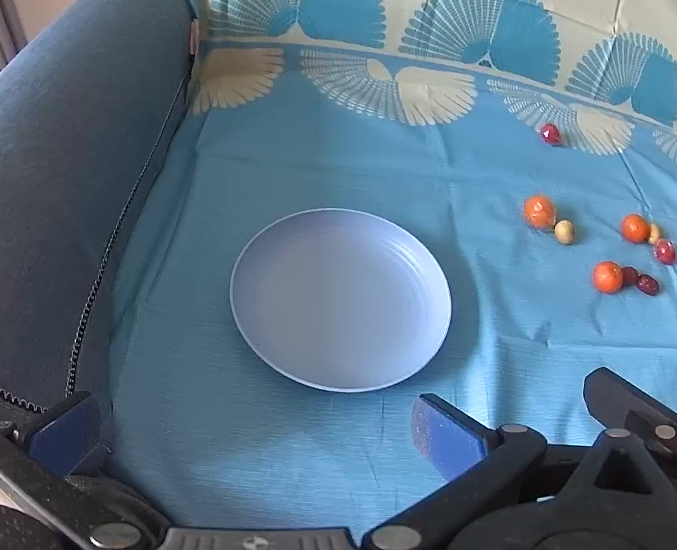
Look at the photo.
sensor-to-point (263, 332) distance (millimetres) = 400
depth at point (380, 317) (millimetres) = 432
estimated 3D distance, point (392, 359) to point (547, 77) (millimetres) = 593
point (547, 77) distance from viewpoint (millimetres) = 707
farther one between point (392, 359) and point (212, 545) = point (392, 359)
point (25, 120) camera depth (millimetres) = 335
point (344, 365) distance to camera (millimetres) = 400
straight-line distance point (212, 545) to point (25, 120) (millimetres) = 414
